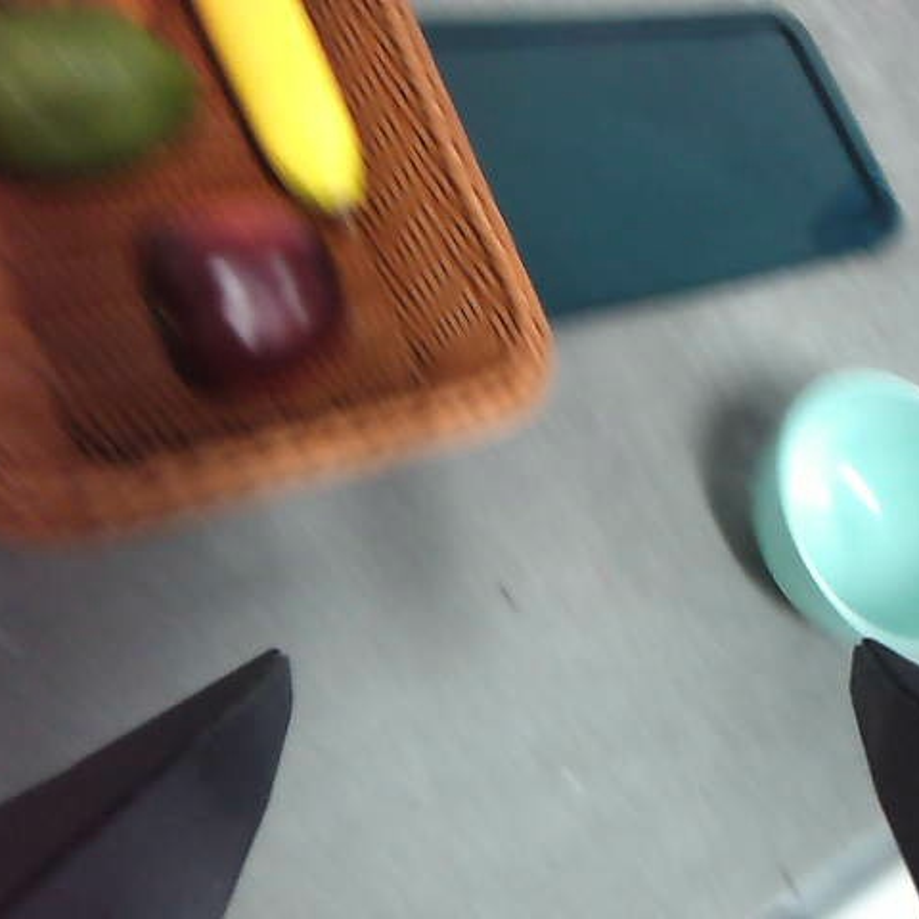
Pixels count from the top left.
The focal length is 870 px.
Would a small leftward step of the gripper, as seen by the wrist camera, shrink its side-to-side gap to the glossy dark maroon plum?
yes
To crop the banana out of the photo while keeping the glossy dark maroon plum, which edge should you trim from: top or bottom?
top
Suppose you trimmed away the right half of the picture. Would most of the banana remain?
yes
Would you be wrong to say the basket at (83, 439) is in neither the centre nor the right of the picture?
no
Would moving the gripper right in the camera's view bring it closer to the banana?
no
